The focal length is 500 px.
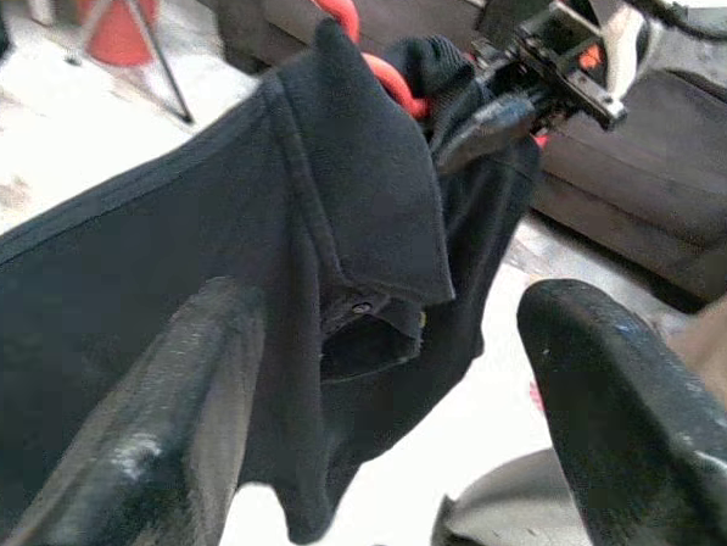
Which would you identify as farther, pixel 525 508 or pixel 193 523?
pixel 525 508

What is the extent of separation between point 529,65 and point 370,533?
2.449 ft

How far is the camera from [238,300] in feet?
0.271

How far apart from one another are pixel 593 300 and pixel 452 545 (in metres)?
0.508

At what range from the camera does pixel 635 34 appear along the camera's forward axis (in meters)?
0.250

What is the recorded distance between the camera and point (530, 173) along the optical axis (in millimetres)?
267

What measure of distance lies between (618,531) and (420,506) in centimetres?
83.1

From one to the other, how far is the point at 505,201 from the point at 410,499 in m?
0.689

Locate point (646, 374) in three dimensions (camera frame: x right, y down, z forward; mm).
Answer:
(37, 14, 65)

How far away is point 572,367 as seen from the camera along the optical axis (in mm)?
82

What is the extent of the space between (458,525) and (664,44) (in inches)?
17.31

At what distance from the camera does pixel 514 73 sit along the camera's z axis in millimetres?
255

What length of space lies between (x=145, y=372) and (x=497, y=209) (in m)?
0.238

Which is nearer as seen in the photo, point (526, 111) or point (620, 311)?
point (620, 311)

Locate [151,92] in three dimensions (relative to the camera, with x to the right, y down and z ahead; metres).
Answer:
(-0.500, -0.426, 1.149)

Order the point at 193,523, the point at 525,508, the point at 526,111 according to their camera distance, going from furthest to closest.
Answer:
the point at 525,508, the point at 526,111, the point at 193,523

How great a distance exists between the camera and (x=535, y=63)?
0.801 feet

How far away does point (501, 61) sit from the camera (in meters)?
0.253

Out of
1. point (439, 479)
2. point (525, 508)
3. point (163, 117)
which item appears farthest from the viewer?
point (163, 117)

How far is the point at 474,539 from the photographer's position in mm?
485

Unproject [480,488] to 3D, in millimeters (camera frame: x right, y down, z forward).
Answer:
(108, 199, 449)

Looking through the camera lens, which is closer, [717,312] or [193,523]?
[193,523]

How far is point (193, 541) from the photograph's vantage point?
0.060 meters
